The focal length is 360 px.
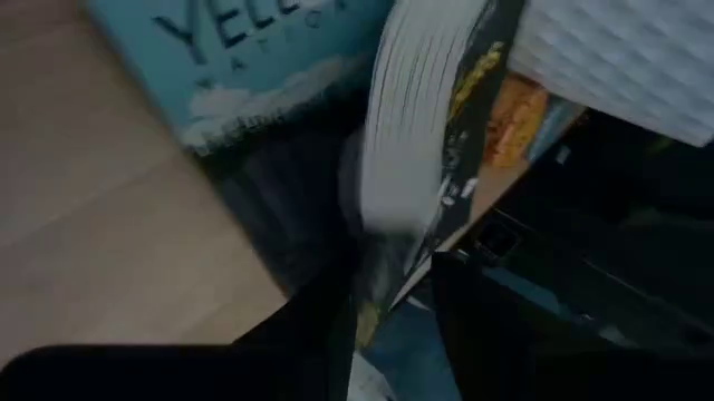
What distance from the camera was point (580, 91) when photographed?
0.198 metres

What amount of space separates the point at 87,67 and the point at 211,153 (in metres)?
0.041

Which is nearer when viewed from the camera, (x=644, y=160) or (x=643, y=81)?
(x=643, y=81)

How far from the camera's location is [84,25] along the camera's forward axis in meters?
0.086

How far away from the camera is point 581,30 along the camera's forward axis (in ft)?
0.607

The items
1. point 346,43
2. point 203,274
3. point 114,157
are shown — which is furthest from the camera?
point 203,274

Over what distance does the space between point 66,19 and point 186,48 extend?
0.026 m

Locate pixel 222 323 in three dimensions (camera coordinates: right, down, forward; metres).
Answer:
(-0.074, 0.064, 0.193)

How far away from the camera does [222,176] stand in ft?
0.436

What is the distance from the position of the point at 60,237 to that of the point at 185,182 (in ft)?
0.132

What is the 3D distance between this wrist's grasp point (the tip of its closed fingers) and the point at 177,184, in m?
0.082

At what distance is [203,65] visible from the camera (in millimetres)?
105

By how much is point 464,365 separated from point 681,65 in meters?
0.182

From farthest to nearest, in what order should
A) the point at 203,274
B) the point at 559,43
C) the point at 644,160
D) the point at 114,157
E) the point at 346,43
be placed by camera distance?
the point at 644,160
the point at 559,43
the point at 203,274
the point at 346,43
the point at 114,157

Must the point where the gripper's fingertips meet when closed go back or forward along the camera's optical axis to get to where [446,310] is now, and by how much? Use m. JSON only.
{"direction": "back", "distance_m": 0.020}

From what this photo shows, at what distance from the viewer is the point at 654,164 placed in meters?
0.668

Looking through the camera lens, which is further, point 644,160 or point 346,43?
point 644,160

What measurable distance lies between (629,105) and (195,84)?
206 millimetres

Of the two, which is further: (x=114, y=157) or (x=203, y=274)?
(x=203, y=274)

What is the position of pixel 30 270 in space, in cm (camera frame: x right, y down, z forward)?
(-10.1, 2.0, 11.0)

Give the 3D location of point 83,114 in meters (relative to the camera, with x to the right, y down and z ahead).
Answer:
(-0.075, -0.024, 0.097)

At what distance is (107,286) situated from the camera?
5.20 inches

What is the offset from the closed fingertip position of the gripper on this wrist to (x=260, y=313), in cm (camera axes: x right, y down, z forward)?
(-6.7, 4.4, 9.7)

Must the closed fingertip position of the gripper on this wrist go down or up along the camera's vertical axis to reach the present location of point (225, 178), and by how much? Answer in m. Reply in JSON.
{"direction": "up", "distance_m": 0.028}

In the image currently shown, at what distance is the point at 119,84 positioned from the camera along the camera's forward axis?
0.321 ft

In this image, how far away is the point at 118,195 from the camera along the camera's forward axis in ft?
0.382

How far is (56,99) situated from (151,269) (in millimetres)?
73
